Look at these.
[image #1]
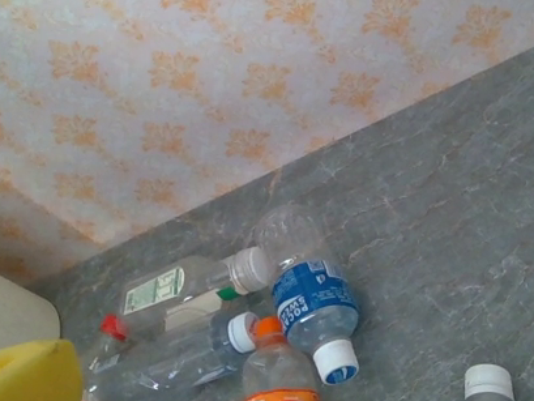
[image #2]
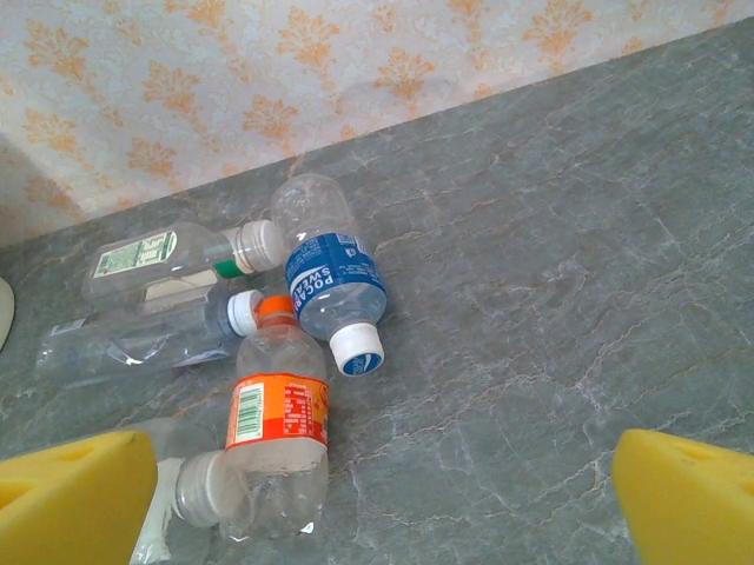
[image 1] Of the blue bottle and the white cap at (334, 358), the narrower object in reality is the white cap.
